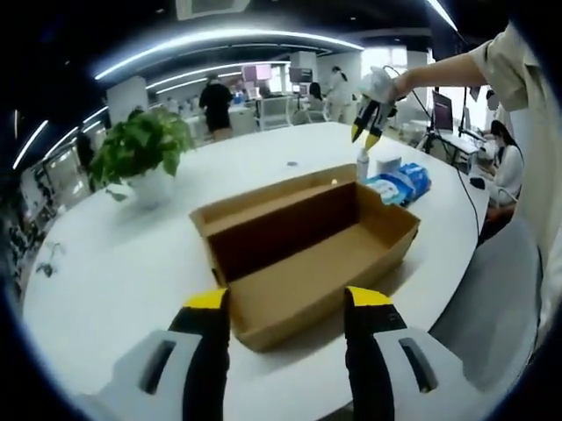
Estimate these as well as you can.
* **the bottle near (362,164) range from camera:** 44 cm
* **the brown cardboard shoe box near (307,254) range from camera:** 32 cm
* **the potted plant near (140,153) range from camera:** 35 cm
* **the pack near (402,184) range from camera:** 42 cm
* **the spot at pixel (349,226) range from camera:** 36 cm
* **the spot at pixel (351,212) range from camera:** 37 cm
